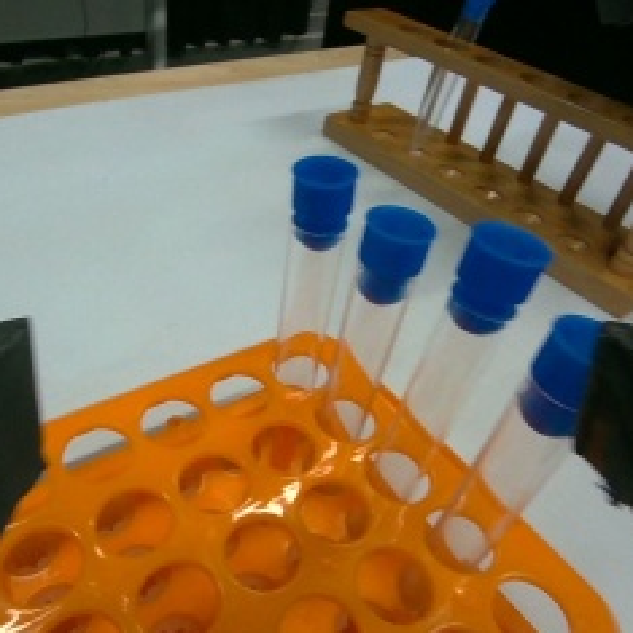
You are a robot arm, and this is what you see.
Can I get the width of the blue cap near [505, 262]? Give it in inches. 0.6 in.
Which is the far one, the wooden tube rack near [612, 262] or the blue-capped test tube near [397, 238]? The wooden tube rack.
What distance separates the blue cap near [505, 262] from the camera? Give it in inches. 4.4 in.
